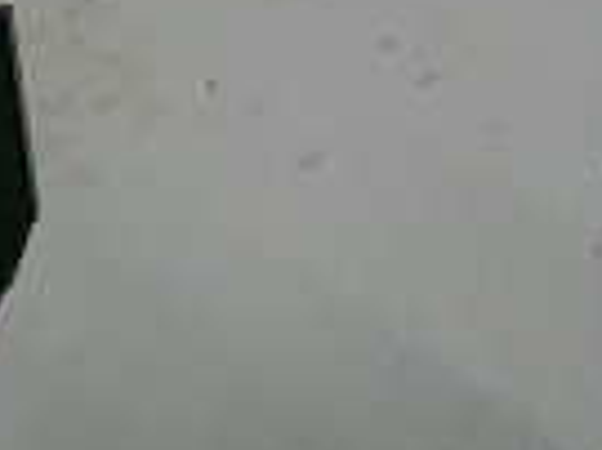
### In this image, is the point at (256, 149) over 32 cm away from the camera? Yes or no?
no

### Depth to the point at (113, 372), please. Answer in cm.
Its depth is about 15.4 cm.

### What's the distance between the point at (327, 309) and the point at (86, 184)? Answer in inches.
2.2 in

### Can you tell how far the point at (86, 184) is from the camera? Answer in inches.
7.2 in, roughly.

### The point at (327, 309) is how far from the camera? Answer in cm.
The point at (327, 309) sits about 15.8 cm away.

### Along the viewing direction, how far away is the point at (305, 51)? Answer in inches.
It's roughly 8.0 in from the lens.

